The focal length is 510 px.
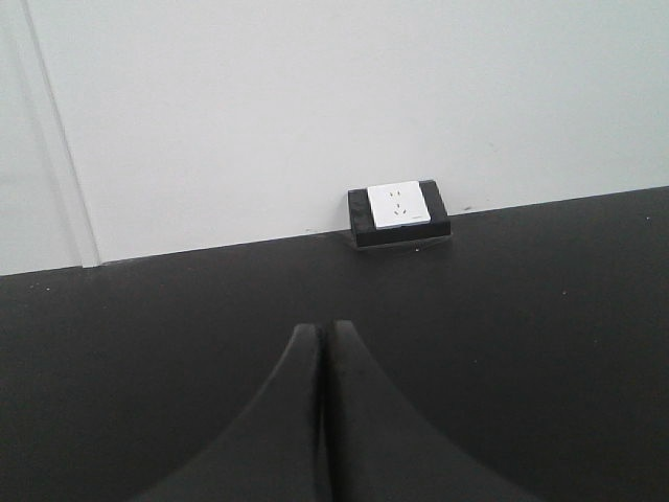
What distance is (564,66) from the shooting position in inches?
32.02

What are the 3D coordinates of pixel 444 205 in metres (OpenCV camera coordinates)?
(0.209, -0.037, 0.879)

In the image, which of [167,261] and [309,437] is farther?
[167,261]

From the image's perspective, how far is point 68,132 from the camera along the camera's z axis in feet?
2.61

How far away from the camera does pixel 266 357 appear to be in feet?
1.78

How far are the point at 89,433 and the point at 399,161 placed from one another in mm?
588

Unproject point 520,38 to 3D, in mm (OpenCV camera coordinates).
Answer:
(302, -289, 794)

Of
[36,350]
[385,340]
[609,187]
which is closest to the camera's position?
[385,340]

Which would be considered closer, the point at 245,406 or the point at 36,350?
the point at 245,406

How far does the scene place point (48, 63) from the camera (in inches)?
29.92

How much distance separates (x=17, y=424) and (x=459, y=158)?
696 millimetres

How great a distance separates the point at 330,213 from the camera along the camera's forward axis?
0.87 metres

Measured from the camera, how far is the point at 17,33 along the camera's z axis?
0.74 meters

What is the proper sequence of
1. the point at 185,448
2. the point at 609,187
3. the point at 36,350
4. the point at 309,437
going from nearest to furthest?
the point at 309,437 → the point at 185,448 → the point at 36,350 → the point at 609,187

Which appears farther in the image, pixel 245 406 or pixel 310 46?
pixel 310 46

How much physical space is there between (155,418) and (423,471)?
1.487 ft

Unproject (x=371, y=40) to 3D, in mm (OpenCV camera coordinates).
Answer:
(75, -282, 781)

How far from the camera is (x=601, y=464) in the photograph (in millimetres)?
363

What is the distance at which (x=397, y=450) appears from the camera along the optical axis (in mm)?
74

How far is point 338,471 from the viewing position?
7.6 centimetres

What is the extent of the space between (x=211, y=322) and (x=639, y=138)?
2.458 feet

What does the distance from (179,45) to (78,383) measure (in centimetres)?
48.8

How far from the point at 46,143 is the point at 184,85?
229 millimetres
